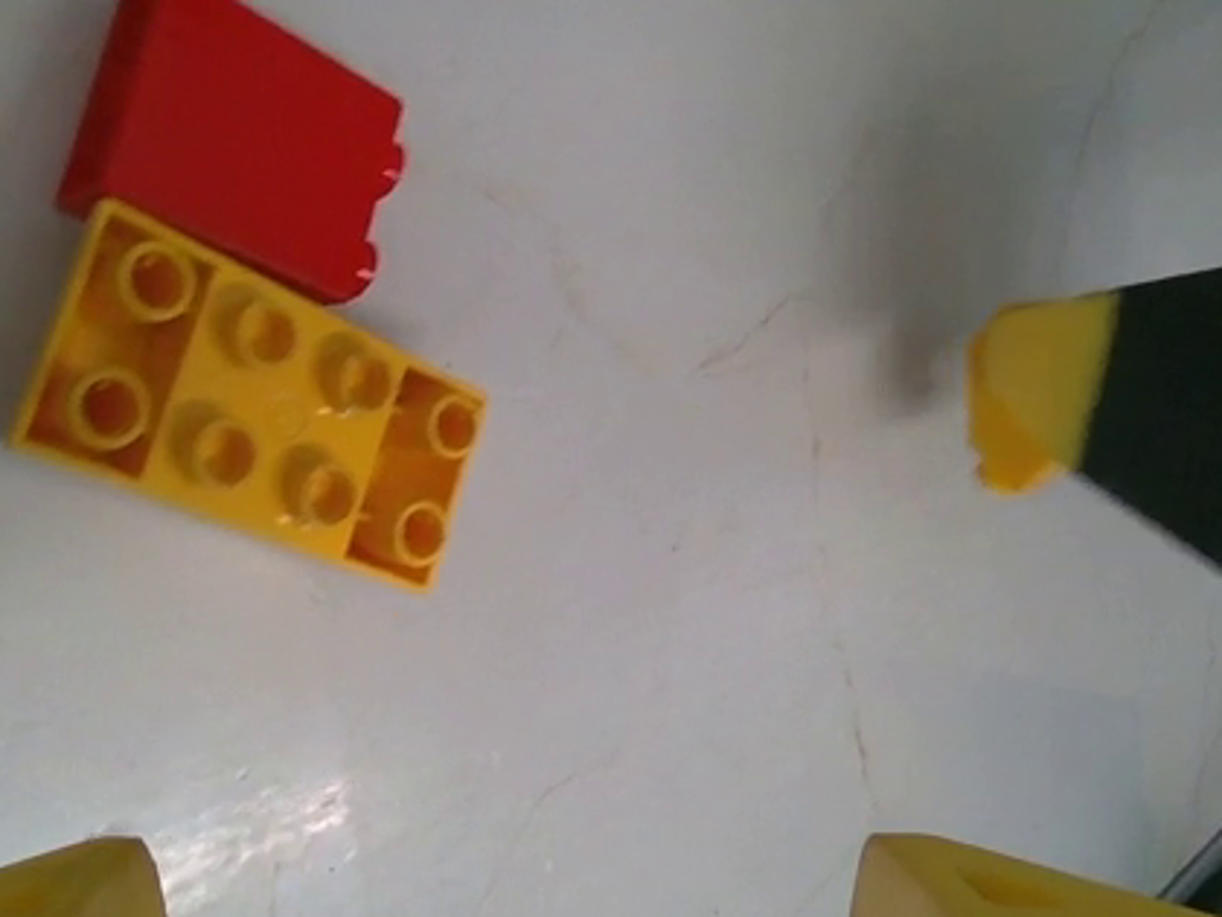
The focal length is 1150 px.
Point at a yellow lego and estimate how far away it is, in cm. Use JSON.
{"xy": [254, 394], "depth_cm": 14.7}
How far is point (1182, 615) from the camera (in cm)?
41.0
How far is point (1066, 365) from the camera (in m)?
0.221
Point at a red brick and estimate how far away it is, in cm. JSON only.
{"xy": [231, 129], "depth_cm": 14.8}
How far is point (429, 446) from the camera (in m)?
0.162
